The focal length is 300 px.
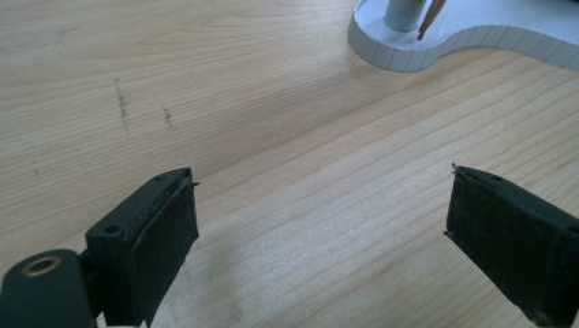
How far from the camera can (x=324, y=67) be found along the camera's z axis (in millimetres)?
177

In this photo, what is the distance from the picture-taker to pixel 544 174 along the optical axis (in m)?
0.146

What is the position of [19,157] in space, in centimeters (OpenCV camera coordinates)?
(-13.1, -0.3, 14.2)

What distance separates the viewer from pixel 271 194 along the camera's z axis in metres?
0.137

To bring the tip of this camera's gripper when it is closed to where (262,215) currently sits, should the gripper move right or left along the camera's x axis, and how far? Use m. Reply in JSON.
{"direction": "left", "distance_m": 0.022}

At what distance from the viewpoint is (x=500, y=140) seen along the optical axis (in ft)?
0.509

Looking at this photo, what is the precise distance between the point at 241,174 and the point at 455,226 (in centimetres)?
9.1

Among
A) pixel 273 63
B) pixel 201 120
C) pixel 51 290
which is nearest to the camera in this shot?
pixel 51 290

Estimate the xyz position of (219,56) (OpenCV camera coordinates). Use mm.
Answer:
(-43, -65, 179)

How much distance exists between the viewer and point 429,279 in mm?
121

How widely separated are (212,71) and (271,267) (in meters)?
0.115

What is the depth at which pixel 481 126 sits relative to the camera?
0.521 ft

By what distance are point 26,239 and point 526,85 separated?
0.881ft

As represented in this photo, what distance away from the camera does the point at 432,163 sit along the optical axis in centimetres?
14.7

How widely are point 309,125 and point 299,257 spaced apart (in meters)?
0.068

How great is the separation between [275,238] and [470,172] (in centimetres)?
7.8

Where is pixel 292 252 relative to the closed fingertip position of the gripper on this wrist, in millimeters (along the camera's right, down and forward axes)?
(-8, 29, 11)

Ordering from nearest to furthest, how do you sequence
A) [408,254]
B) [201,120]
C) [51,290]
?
[51,290] < [408,254] < [201,120]

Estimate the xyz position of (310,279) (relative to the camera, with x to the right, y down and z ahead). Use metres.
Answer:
(0.008, 0.046, 0.119)

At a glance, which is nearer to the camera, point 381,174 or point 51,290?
point 51,290

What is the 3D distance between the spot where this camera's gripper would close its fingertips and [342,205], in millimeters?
28

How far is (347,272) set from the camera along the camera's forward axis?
0.398 ft

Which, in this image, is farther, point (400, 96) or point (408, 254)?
point (400, 96)

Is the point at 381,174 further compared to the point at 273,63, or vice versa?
the point at 273,63

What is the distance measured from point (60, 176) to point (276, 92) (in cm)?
11.4

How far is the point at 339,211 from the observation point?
13.4 centimetres

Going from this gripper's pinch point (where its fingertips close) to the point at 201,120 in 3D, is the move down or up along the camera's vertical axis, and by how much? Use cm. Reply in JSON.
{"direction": "up", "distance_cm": 3.0}
